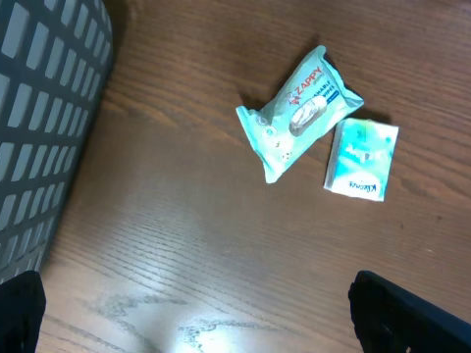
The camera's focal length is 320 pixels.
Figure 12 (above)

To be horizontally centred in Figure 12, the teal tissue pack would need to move left.
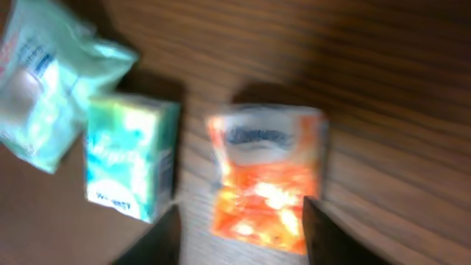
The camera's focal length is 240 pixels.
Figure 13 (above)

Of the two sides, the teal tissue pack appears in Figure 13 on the left.
